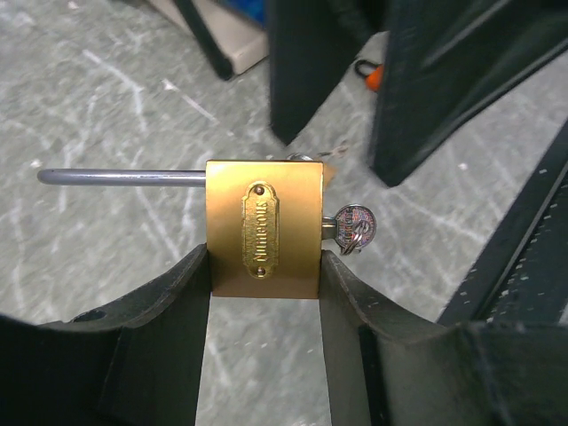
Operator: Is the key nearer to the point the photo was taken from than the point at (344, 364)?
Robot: no
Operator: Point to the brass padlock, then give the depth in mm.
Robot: (264, 227), 134 mm
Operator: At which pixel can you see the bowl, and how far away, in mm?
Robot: not found
